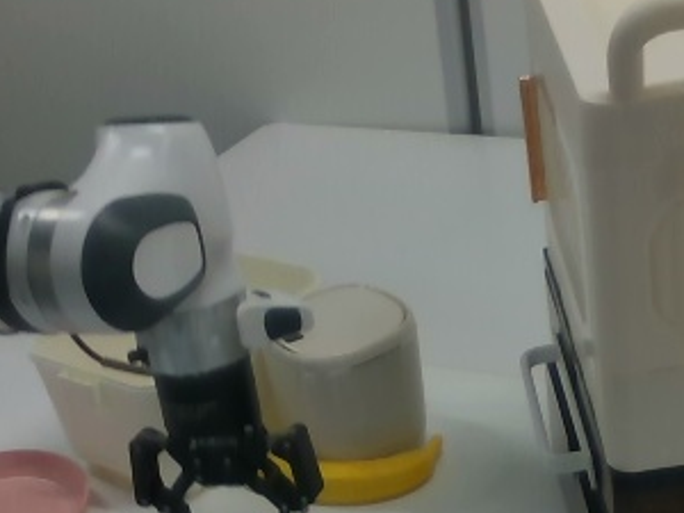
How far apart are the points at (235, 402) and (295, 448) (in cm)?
5.6
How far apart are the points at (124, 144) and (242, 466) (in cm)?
25.9
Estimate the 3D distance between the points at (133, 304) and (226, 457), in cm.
18.7
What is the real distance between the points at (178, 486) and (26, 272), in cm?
24.1
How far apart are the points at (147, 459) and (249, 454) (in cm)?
8.7
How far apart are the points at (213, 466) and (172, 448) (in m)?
0.035
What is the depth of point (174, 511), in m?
1.106
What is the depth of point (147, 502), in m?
1.101
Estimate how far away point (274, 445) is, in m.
1.060
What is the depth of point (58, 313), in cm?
91.1
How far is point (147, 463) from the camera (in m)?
1.087
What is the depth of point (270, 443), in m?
1.060
